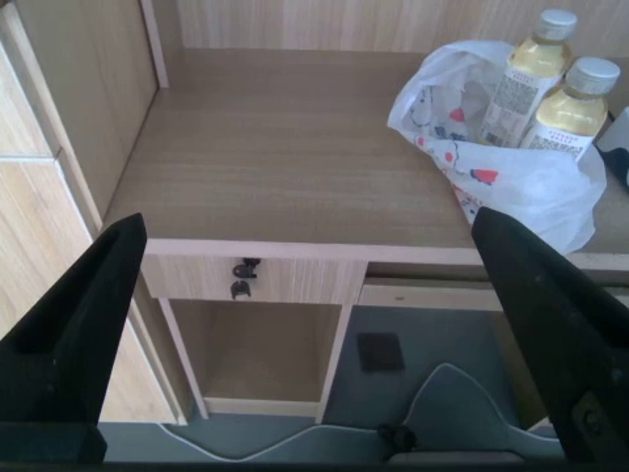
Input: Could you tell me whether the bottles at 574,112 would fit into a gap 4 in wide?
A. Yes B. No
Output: A. Yes
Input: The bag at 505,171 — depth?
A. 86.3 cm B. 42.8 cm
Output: B. 42.8 cm
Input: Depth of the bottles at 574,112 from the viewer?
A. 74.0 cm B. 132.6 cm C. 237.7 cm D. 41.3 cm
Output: D. 41.3 cm
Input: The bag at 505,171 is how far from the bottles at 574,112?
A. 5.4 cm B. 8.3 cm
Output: B. 8.3 cm
